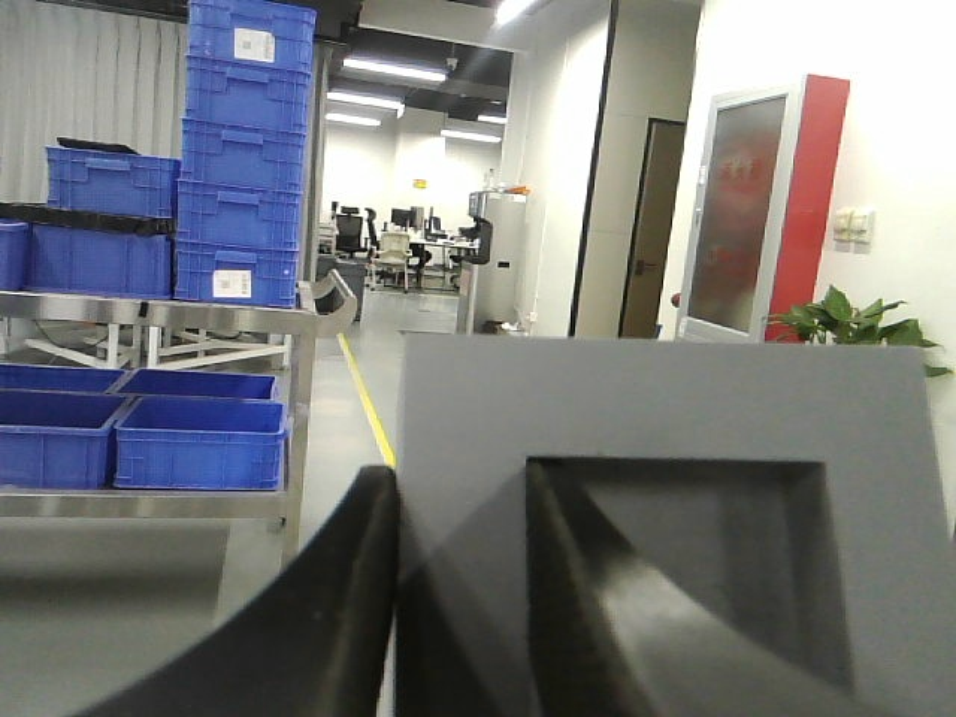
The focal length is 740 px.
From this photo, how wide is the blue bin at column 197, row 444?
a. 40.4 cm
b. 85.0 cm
a. 40.4 cm

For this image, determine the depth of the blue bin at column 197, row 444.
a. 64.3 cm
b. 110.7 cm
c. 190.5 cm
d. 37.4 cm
c. 190.5 cm

